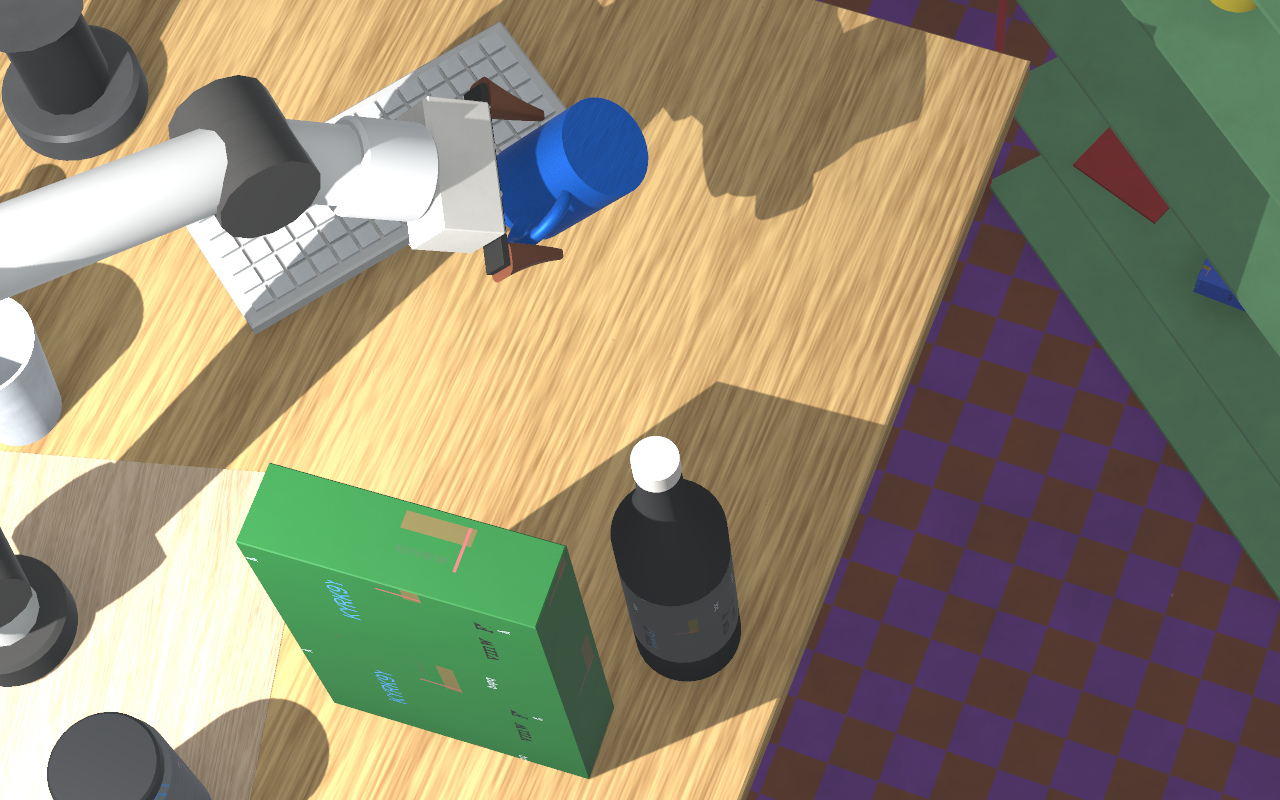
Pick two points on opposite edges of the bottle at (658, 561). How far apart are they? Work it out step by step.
Real span ≈ 7.3 cm
Edge pixels: (618, 569), (730, 547)
Apparent span = √((730 - 618)² + (569 - 547)²) = 114 px
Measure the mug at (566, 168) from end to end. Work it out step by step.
Real span ≈ 10.9 cm
Edge pixels: (503, 205), (638, 127)
Apparent span = √((638 - 503)² + (205 - 127)²) = 156 px
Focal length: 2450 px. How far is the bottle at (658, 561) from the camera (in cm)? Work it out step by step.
Distance = focal length × real span / apparent span = 2450 × 7.3 / 114 = 156.9 cm
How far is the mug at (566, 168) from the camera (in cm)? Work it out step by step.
Distance = focal length × real span / apparent span = 2450 × 10.9 / 156 = 171.2 cm
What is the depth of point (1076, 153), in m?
2.440
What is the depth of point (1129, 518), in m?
2.472
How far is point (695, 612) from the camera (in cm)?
161.1
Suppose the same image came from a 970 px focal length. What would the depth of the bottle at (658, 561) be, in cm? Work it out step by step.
Distance = focal length × real span / apparent span = 970 × 7.3 / 114 = 62.1 cm
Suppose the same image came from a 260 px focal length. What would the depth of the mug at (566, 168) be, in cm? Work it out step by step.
Distance = focal length × real span / apparent span = 260 × 10.9 / 156 = 18.2 cm
